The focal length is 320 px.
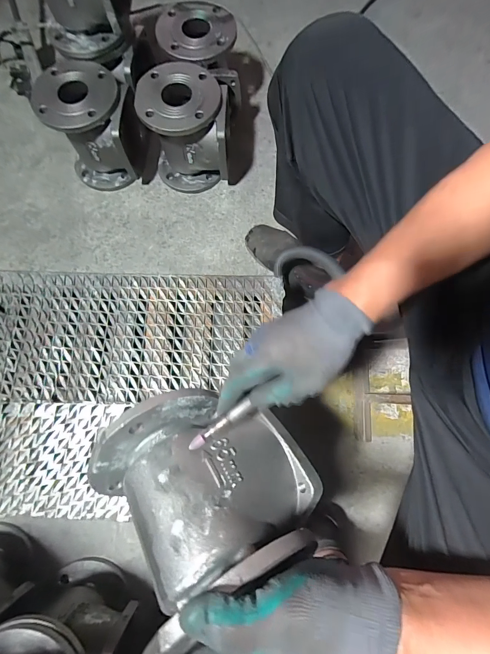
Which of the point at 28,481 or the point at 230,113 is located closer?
the point at 28,481

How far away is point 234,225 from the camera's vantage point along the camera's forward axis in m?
0.795

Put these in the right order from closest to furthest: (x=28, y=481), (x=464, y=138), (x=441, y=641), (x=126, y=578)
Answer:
(x=441, y=641) → (x=464, y=138) → (x=28, y=481) → (x=126, y=578)

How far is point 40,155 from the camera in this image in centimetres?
83.9

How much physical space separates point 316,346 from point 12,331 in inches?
20.61

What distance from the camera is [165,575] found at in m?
0.274

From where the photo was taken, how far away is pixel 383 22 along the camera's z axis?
0.912 meters

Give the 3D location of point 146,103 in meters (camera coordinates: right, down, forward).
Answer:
(-0.194, -0.439, 0.636)

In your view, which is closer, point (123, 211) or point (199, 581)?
point (199, 581)

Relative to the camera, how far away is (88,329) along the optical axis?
1.813ft

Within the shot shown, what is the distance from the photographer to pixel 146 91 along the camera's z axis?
63.7 cm

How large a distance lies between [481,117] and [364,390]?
0.883m

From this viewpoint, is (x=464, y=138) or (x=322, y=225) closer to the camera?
(x=464, y=138)

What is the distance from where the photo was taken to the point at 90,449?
503mm

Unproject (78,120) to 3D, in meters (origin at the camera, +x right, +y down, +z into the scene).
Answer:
(-0.327, -0.406, 0.638)

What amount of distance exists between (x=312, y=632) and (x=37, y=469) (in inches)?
18.14

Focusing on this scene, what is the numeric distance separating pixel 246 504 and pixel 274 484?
0.133 feet

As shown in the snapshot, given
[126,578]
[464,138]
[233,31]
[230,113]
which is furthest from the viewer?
[230,113]

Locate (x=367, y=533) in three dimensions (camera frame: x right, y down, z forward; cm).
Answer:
(24.3, 40.9, 64.3)

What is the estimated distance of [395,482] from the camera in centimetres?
66.1

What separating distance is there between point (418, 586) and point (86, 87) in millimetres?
913

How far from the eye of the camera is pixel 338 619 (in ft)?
0.695

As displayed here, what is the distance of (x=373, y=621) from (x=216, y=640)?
0.340ft
